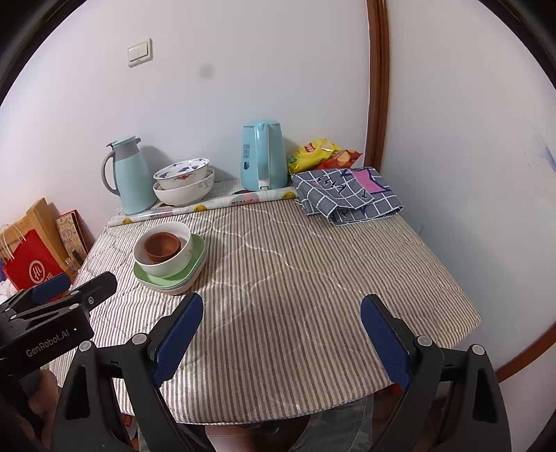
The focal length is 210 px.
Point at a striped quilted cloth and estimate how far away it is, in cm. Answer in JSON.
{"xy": [280, 344], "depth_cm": 28.5}
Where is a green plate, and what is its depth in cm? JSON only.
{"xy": [169, 283], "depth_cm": 34.5}
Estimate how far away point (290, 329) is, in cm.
30.3
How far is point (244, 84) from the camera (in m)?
0.54
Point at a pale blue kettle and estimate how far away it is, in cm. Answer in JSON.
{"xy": [263, 160], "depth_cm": 50.8}
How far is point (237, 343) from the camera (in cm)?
28.4
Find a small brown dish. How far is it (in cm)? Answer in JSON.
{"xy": [163, 245], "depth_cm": 36.9}
